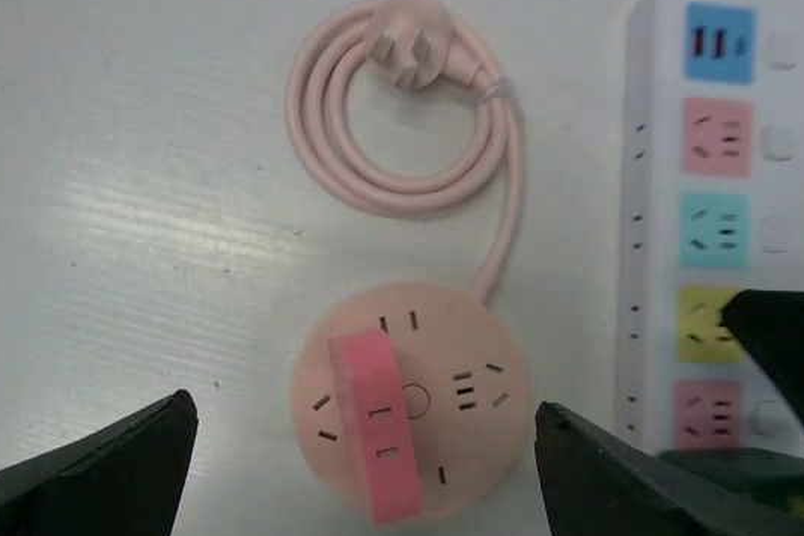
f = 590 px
Suppose this picture is shown in an ordinary, unmirrored preview. Does the power strip appear on the left or right side of the round pink socket hub?
right
Which side of the round pink socket hub is the power strip on, left or right?
right
